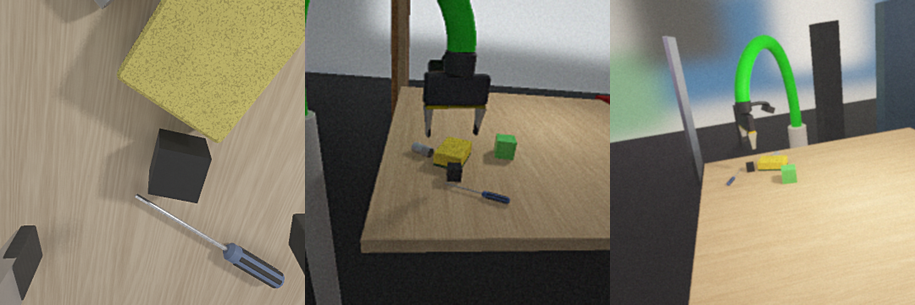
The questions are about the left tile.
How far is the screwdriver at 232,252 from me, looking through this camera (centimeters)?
About 24.1cm.

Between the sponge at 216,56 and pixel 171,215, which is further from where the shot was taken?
Pixel 171,215.

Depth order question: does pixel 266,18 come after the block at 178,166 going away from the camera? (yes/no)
No.

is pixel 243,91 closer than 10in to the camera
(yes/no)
Yes.

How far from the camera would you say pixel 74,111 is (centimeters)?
About 21.2cm.

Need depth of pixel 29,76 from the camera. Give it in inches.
About 8.0in.

